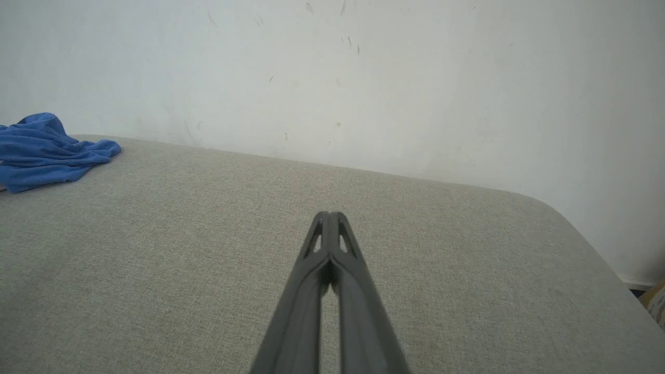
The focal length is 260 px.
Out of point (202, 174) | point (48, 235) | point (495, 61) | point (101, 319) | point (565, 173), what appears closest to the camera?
point (101, 319)

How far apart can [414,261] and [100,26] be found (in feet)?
2.617

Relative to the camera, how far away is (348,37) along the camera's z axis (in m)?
0.474

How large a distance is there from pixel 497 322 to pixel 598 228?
1.946 ft

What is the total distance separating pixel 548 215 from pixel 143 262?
60.1 cm

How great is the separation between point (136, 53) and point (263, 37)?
0.315 m

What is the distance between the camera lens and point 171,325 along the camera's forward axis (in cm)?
21.9

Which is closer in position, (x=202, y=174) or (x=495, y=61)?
(x=202, y=174)

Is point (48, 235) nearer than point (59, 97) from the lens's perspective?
Yes

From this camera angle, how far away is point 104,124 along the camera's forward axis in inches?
27.55

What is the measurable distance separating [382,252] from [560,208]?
21.61 inches

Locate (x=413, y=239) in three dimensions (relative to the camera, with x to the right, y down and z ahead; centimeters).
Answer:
(10.7, 6.8, 32.7)

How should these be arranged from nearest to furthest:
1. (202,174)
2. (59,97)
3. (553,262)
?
(553,262), (202,174), (59,97)

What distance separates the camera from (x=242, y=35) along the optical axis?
0.508 metres

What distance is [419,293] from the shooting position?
0.263 meters

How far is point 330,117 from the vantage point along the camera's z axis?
1.863 feet

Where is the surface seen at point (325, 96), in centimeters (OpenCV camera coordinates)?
(-0.9, -19.0, 54.3)

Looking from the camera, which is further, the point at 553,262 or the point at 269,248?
the point at 553,262

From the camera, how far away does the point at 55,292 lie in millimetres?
232

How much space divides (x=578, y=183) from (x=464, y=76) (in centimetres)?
35.9

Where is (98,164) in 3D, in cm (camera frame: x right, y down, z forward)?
(-38.8, -3.8, 42.2)

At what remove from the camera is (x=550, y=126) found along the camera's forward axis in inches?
19.28

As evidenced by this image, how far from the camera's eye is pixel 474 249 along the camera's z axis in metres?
0.324
